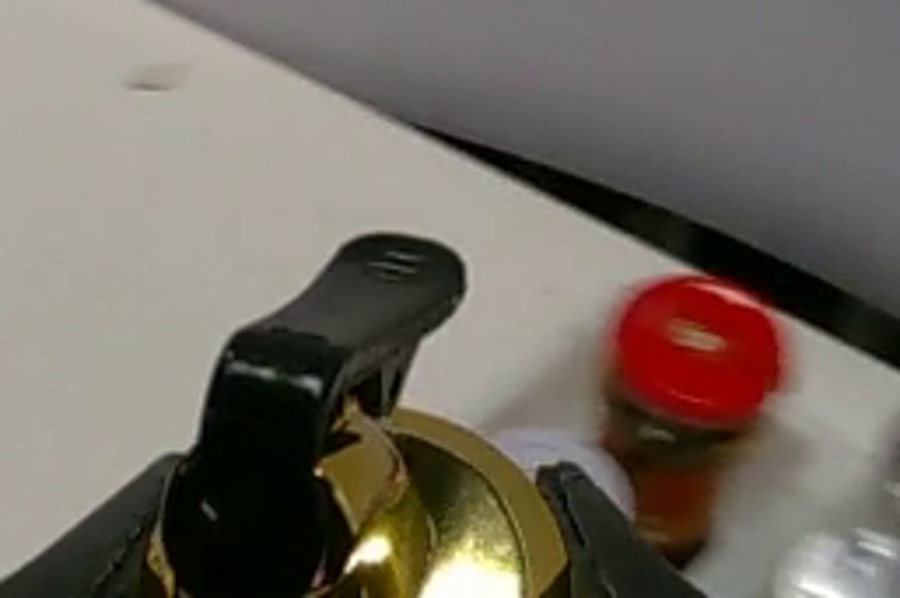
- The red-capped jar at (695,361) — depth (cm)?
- Around 48.1cm.
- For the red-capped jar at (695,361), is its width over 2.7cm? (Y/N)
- Y.
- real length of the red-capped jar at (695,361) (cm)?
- close to 8.2cm
